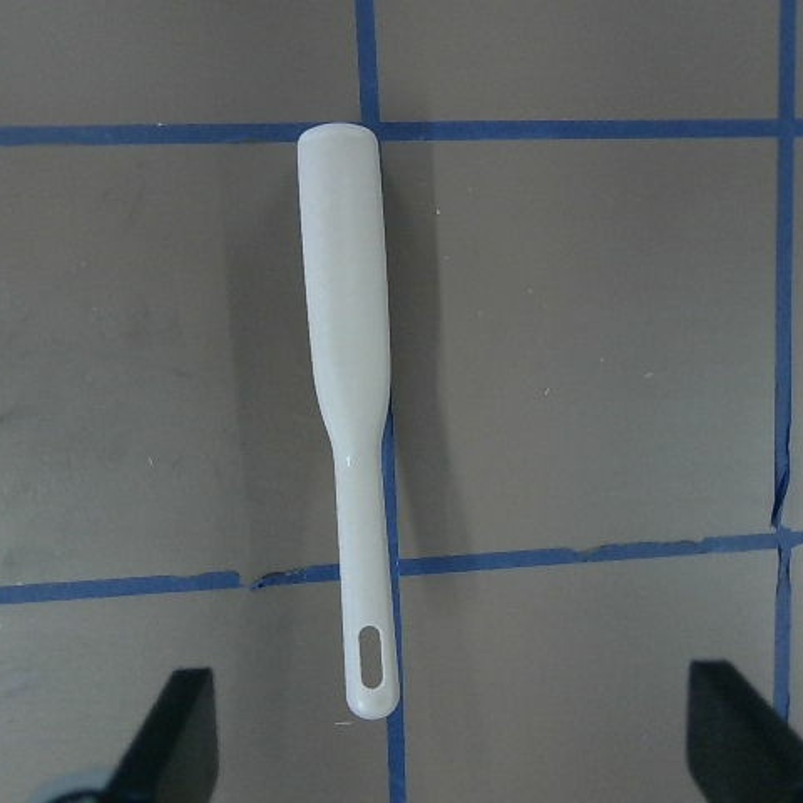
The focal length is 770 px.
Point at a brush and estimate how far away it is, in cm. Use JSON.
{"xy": [353, 417], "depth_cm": 37.1}
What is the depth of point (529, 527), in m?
0.445
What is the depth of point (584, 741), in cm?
46.3
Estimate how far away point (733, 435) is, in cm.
45.2
